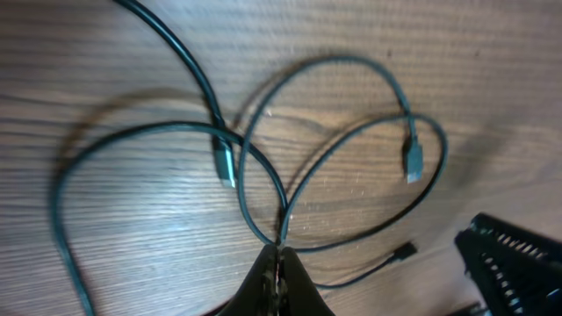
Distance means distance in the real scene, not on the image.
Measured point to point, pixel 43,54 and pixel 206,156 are 8.2 cm apart.
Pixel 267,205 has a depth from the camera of 19.8 cm.
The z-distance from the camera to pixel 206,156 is 16.0 cm.
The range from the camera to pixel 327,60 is 16.1 cm.
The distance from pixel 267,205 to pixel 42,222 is 12.4 cm.
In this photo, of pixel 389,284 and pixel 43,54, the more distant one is pixel 389,284.
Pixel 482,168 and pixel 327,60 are 24.2 cm apart.
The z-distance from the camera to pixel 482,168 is 30.0 cm.
